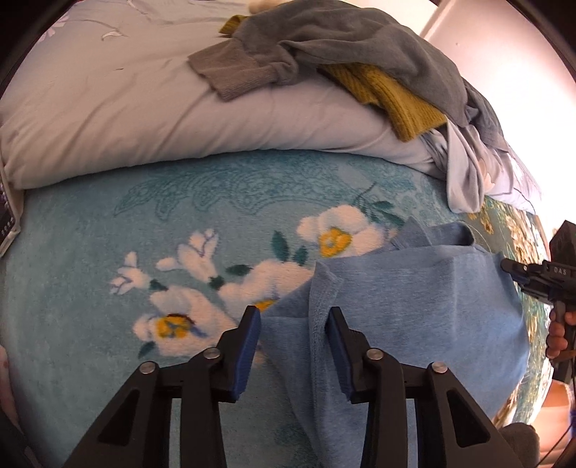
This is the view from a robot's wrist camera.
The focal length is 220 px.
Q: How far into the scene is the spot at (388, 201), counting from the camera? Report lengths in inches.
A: 7.6 in
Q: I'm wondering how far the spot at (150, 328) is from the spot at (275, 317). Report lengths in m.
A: 0.082 m
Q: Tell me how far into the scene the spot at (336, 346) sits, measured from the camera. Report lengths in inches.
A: 3.5 in
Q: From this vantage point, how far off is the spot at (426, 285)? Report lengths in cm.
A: 13.4 cm
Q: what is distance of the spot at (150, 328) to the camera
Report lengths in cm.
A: 11.5 cm
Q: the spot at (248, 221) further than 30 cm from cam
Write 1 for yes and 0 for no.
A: 0
